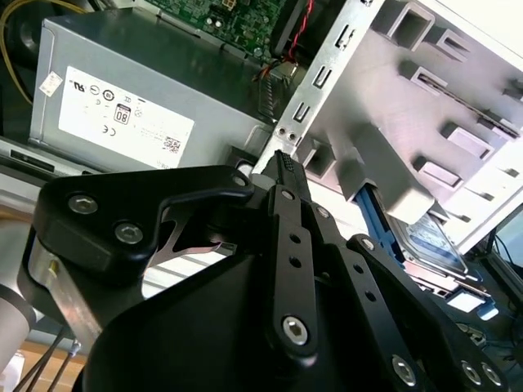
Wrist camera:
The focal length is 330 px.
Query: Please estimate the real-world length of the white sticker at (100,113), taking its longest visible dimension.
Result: It measures roughly 8 centimeters.
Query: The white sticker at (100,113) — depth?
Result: I'd say 20 centimeters.
